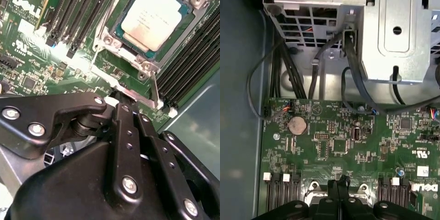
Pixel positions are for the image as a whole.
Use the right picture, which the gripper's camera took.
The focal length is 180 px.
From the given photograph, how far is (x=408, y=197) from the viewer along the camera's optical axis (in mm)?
198

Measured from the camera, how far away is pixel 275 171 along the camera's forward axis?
0.204 meters

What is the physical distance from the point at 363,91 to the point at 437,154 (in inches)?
5.22

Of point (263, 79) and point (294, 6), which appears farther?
point (263, 79)

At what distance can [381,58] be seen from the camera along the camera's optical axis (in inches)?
5.02

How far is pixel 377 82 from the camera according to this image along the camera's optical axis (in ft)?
0.440

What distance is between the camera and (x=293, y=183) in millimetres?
199

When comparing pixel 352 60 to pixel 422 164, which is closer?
pixel 352 60

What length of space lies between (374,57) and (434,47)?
11.4cm

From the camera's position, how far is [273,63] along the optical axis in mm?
222

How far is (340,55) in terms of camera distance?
222 mm

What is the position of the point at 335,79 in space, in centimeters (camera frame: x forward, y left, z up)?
(22.3, -0.6, 3.8)

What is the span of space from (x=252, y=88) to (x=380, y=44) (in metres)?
0.125

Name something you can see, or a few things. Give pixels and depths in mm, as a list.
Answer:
- metal drive cage [395, 41]: 128 mm

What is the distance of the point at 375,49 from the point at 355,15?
3.6 cm

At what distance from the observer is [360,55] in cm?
13.2

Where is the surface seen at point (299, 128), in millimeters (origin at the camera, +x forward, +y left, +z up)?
(200, 33, -20)

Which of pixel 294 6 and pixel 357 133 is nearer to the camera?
pixel 294 6
